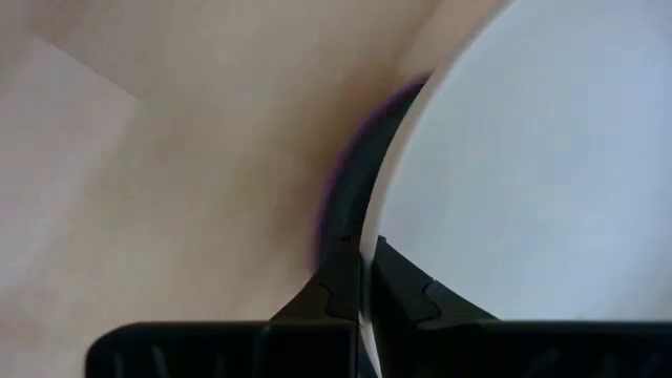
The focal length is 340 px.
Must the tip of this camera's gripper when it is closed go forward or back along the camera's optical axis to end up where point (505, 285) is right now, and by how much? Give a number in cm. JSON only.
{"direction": "forward", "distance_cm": 2.7}

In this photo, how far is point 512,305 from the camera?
0.138 metres

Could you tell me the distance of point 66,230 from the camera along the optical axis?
0.142 m

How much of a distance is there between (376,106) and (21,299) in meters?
0.185

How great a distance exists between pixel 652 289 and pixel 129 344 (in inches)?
8.39

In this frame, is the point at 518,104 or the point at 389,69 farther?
the point at 389,69

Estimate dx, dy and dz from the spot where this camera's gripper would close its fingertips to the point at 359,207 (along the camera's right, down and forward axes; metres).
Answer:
(0.004, -0.010, 0.086)

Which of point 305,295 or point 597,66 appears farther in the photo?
point 597,66

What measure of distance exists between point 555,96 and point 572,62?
1.2 centimetres

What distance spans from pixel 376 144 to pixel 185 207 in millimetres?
105

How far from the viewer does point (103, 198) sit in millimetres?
146

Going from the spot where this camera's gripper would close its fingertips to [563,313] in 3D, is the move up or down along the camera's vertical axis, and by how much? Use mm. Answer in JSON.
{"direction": "down", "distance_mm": 35}

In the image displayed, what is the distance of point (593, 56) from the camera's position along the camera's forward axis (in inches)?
4.66

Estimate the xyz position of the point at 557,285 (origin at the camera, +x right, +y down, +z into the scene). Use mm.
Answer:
(96, 40, 146)

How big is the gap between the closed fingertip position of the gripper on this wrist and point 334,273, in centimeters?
3.3

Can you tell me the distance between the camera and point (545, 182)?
134 millimetres

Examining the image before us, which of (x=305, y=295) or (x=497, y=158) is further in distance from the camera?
(x=497, y=158)

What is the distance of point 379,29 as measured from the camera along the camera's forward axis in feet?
0.595

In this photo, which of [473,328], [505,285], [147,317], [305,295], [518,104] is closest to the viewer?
[473,328]

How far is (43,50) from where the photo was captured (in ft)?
0.425

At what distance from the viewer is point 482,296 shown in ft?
0.429

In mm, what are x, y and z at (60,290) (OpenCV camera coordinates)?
(-118, 42, 145)

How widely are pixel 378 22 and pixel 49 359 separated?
22.4cm

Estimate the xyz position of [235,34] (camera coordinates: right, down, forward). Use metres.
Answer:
(-0.045, -0.072, 0.155)

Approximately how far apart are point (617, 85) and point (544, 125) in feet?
0.109

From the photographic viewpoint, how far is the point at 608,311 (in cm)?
15.6

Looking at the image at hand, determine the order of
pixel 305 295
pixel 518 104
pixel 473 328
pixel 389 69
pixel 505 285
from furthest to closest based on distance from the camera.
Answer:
pixel 389 69, pixel 505 285, pixel 518 104, pixel 305 295, pixel 473 328
